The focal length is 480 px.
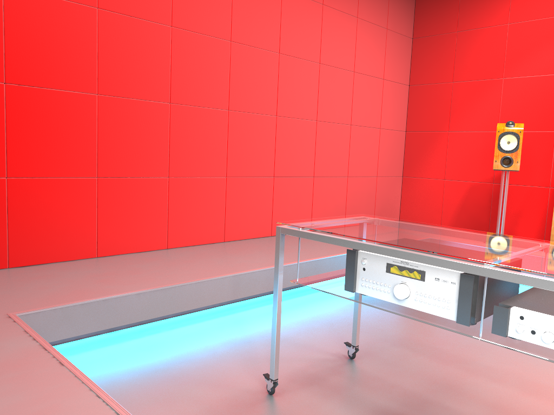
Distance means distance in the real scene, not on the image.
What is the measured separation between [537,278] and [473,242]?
38 centimetres

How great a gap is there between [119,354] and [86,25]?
1.87 m

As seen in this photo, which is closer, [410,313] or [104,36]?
[410,313]

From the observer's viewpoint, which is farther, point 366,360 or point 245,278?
point 245,278

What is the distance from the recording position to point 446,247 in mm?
1430

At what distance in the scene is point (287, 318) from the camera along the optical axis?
2.78 m

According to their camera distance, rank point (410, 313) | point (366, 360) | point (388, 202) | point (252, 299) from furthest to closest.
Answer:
1. point (388, 202)
2. point (252, 299)
3. point (366, 360)
4. point (410, 313)

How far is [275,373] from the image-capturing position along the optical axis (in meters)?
1.85

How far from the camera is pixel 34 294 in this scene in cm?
222

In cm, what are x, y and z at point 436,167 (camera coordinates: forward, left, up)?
(507, -169, 43)

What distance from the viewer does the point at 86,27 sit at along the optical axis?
279 cm

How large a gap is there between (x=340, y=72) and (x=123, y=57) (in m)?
2.13

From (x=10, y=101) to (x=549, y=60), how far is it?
4270 mm

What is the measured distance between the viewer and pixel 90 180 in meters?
2.91

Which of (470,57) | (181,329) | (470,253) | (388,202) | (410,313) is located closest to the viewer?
(470,253)

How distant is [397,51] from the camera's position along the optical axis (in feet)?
16.5

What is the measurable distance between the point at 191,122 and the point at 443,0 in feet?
10.5

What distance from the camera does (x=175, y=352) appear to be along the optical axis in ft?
7.36

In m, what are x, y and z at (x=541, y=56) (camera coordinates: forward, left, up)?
(4.31, -2.37, 1.36)

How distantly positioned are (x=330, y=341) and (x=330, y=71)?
268 cm

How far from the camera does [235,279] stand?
2748mm

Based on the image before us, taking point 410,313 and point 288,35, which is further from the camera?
point 288,35

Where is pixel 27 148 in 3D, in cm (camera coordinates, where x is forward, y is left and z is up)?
(264, 137, 32)
